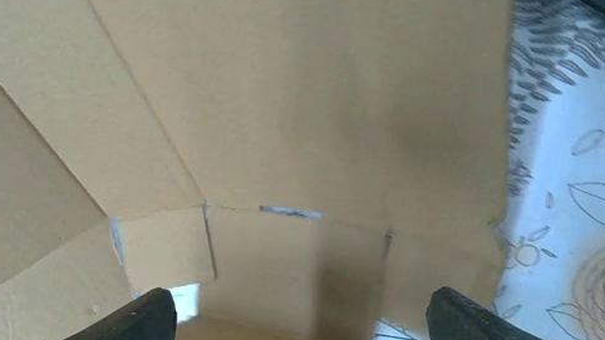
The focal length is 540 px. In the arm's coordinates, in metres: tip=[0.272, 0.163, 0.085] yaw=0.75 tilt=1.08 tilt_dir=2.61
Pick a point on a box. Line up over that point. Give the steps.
Box: at (101, 113)
Going straight down, the gripper lands at: (397, 301)
Offset right in the picture ≈ -0.092 m
Offset up in the picture ≈ 0.072 m
Picture right, in the arm's axes = (cos(yaw), sin(yaw)) = (cos(0.75), sin(0.75)) = (0.732, 0.682)
Picture up, in the arm's axes = (-sin(yaw), cos(yaw)) = (-0.682, 0.732)
Move = offset right · picture right + offset up · picture up = -0.092 · (0.732, 0.682) + 0.072 · (-0.682, 0.732) = (-0.116, -0.010) m
Goal = tip + move = (0.272, 0.163) + (-0.116, -0.010) = (0.156, 0.153) m
Distance to move = √((-0.116)² + (-0.010)²) = 0.116 m
Already lined up (within 0.02 m)? 0.116 ≥ 0.02, so no
